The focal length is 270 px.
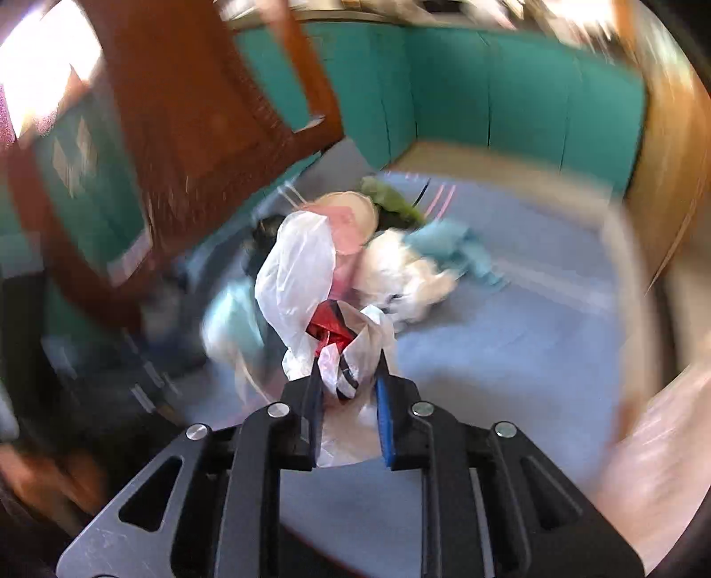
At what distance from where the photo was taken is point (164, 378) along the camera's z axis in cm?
18.3

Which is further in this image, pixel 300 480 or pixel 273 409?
pixel 300 480

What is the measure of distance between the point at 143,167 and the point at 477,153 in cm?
152.1

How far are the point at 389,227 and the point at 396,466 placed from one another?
0.24 m

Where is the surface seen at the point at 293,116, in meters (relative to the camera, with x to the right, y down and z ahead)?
(-0.166, -0.480, 0.639)

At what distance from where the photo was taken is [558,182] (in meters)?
1.00

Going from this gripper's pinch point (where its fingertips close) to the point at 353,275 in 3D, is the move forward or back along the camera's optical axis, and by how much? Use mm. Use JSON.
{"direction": "forward", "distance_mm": 76}

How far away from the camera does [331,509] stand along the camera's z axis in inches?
4.99

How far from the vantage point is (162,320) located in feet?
0.68

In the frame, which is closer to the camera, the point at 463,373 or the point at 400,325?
the point at 463,373

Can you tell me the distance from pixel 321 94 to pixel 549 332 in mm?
388

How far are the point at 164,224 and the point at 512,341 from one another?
0.31 metres

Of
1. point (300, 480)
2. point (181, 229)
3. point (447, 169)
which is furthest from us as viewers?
point (447, 169)

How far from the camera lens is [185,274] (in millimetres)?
243

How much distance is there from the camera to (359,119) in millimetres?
907

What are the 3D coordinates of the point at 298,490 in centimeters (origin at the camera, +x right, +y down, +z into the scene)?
(-3.5, 12.9, 13.8)

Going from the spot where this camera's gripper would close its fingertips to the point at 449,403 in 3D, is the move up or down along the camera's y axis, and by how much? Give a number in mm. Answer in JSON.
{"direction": "down", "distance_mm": 39}

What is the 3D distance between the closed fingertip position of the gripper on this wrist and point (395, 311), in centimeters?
7.9

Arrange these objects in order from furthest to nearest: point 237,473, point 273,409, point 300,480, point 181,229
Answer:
point 181,229 > point 300,480 > point 273,409 > point 237,473

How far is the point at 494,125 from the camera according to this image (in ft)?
3.53

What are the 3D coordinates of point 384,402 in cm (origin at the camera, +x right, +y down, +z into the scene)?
(1.1, 3.8, 8.6)

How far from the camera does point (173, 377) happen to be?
19.4cm

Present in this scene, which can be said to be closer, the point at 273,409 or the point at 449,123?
the point at 273,409

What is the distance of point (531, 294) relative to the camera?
0.654ft

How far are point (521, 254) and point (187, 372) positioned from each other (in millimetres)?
330

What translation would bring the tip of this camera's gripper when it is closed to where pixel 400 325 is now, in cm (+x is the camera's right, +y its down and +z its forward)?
(3.6, -0.8, 7.9)

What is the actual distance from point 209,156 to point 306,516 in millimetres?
306
